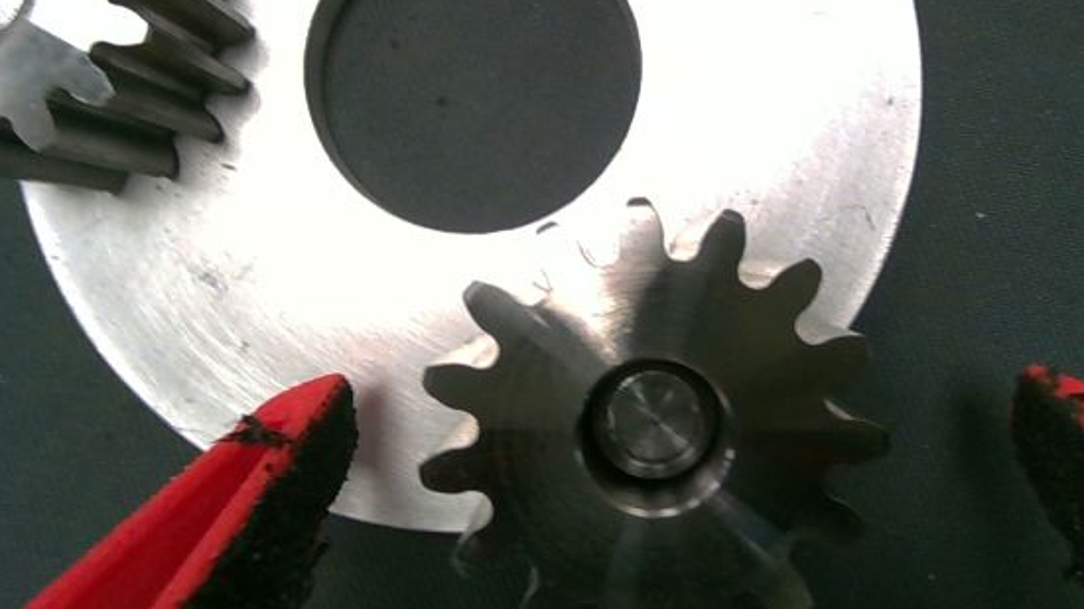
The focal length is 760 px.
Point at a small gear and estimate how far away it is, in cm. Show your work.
Location: (663, 430)
Edge pixels: (457, 548), (856, 337)
Size in the image = √((856 - 457)² + (548 - 337)²) = 451 px
Actual size ≈ 4.8 cm
Depth = focal length · actual size / size in the image = 760 · 4.8 / 451 = 8.1 cm
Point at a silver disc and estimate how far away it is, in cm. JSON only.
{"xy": [251, 276], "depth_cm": 10.9}
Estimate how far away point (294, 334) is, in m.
0.109
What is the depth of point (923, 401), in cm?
11.8
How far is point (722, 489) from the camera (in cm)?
8.0
